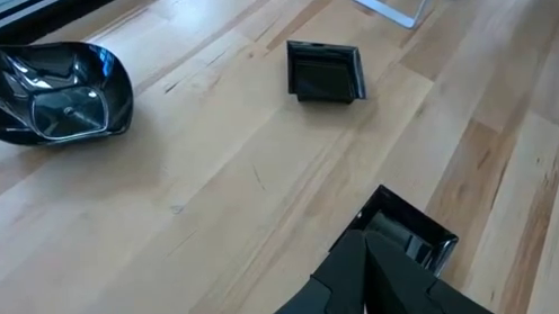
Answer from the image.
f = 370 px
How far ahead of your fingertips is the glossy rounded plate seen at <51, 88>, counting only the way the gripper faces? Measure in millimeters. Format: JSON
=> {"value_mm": 149}
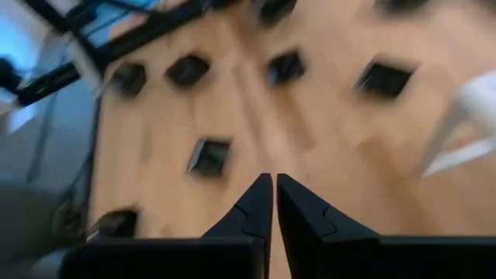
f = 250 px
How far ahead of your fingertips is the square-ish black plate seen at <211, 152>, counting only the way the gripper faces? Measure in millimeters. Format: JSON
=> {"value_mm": 273}
